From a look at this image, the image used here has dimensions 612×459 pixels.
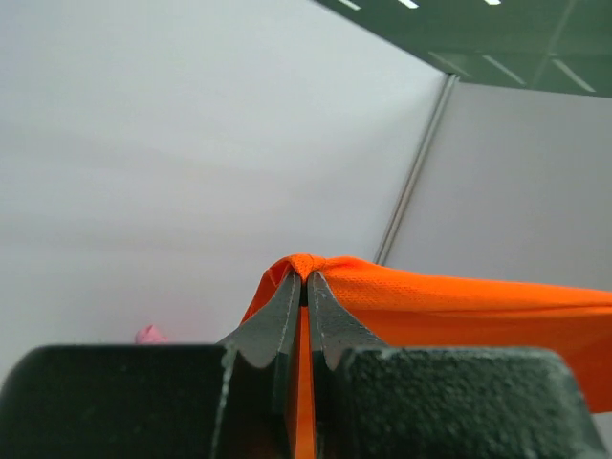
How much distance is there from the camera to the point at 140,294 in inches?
32.69

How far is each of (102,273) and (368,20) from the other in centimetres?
248.8

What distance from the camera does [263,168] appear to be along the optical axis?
0.854m

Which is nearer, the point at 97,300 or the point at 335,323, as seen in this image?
the point at 335,323

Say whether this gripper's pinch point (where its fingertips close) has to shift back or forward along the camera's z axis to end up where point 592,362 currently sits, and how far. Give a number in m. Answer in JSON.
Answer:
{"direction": "forward", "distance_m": 0.068}

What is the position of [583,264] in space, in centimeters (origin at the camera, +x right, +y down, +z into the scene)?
(60.9, 6.4, 82.0)

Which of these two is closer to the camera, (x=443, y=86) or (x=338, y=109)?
(x=338, y=109)

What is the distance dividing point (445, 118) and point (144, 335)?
3.265ft

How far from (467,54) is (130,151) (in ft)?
9.180

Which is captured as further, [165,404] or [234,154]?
[234,154]

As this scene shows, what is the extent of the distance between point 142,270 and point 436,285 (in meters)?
0.762

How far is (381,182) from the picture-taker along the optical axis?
107.1cm

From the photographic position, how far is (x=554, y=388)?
1.22 inches

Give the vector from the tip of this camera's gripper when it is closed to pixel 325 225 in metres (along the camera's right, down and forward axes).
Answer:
(0.049, -0.045, 0.878)

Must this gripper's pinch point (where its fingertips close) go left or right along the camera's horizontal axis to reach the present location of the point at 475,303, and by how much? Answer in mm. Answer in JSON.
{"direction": "right", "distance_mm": 82}

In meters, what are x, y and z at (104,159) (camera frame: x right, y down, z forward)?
(-0.369, -0.138, 0.674)

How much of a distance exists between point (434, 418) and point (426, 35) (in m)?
3.109

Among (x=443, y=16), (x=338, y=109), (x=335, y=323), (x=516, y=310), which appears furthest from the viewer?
(x=443, y=16)

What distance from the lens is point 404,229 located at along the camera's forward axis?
46.02 inches

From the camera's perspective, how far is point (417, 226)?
3.719 feet

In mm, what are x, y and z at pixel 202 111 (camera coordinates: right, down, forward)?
(-206, -241, 727)

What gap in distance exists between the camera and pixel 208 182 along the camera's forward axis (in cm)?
80.0

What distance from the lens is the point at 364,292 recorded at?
6.40 inches

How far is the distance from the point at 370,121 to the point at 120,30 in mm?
588

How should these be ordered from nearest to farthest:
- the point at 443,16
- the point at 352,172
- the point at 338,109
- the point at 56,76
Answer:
the point at 56,76 < the point at 338,109 < the point at 352,172 < the point at 443,16

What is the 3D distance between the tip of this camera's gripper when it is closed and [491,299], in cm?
9.6

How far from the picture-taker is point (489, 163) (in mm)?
990
